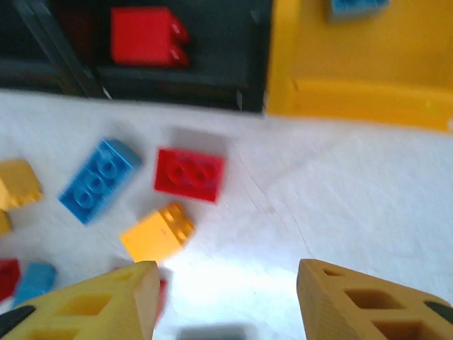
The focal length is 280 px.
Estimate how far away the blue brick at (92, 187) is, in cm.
22.1
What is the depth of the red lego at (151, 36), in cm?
18.2
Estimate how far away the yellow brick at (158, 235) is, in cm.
20.4
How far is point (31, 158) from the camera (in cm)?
24.1
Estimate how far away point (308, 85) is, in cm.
15.3
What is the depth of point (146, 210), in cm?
22.9
